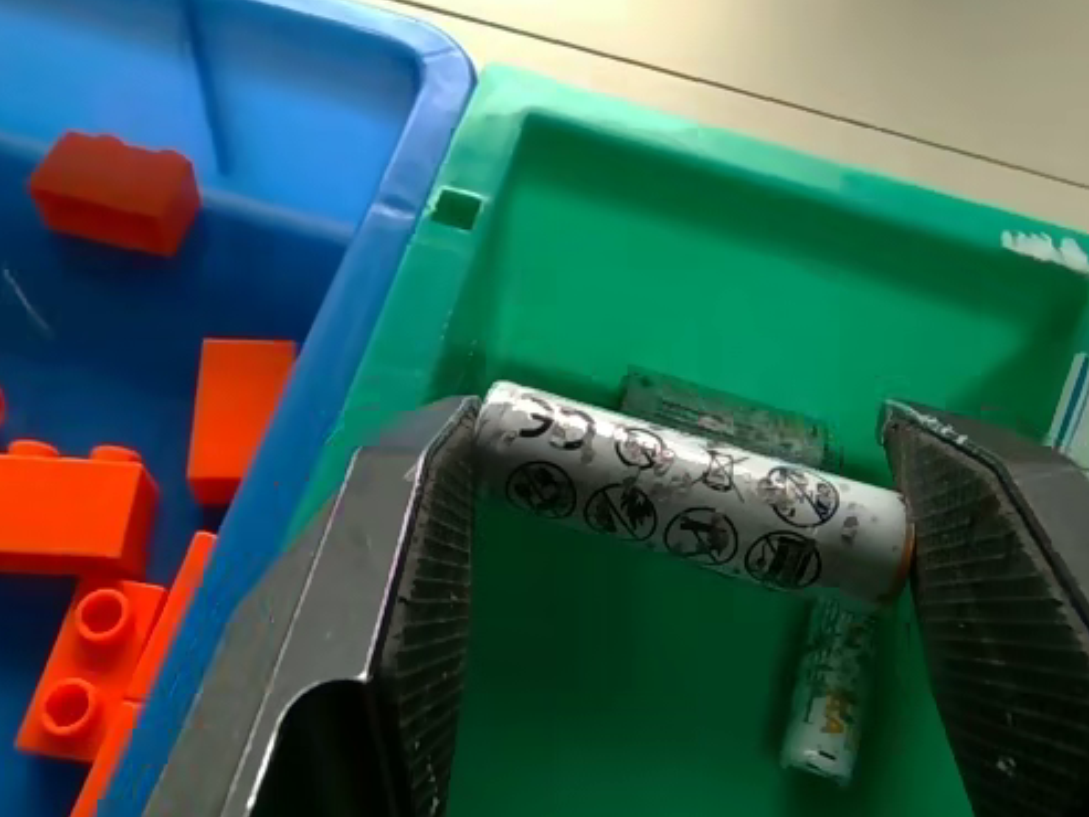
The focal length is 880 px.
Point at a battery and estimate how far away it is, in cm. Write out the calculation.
Position in the image: (688, 508)
Edge pixels: (675, 556), (708, 439)
Apparent size = √((708 − 675)² + (556 − 439)²) = 122 px
Actual size ≈ 1.4 cm
Distance from the camera = focal length × actual size / apparent size = 880 × 1.4 / 122 = 10.1 cm
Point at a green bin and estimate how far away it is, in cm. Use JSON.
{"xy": [734, 288], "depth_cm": 16.3}
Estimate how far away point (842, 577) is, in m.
0.09
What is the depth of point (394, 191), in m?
0.15
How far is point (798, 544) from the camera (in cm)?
9.4
